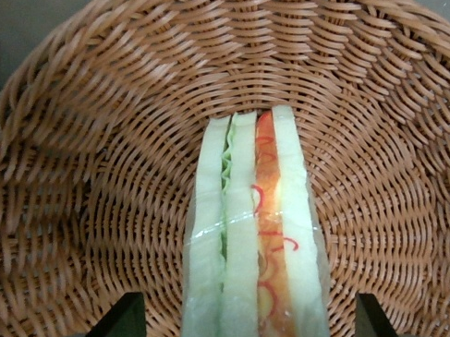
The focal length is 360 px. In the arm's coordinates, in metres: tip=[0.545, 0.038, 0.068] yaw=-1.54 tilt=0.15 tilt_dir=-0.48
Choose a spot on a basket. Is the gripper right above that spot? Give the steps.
Basket: pixel (425, 170)
Going straight down, the gripper lands at: (253, 298)
Gap right in the picture: about 0.109 m
Gap up in the picture: about 0.058 m
Picture right, in the arm's axes = (cos(yaw), sin(yaw)) = (cos(-1.54), sin(-1.54)) = (0.031, -1.000)
Picture up, in the arm's axes = (-sin(yaw), cos(yaw)) = (1.000, 0.031)
Move = gap right * picture right + gap up * picture up = 0.109 * (0.031, -1.000) + 0.058 * (1.000, 0.031) = (0.061, -0.107) m
Target = tip + move = (0.545, 0.038) + (0.061, -0.107) = (0.606, -0.069) m
Distance to move = sqrt(0.061^2 + (-0.107)^2) = 0.123 m
Lined up (within 0.02 m)? 0.123 >= 0.02, so no
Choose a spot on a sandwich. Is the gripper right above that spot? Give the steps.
Sandwich: pixel (260, 272)
Going straight down, the gripper lands at: (253, 298)
Gap right in the picture: about 0.003 m
Gap up in the picture: about 0.021 m
Picture right, in the arm's axes = (cos(yaw), sin(yaw)) = (cos(-1.54), sin(-1.54)) = (0.031, -1.000)
Picture up, in the arm's axes = (-sin(yaw), cos(yaw)) = (1.000, 0.031)
Move = gap right * picture right + gap up * picture up = 0.003 * (0.031, -1.000) + 0.021 * (1.000, 0.031) = (0.021, -0.002) m
Target = tip + move = (0.545, 0.038) + (0.021, -0.002) = (0.566, 0.036) m
Distance to move = sqrt(0.021^2 + (-0.002)^2) = 0.021 m
Lined up (within 0.02 m)? 0.021 >= 0.02, so no
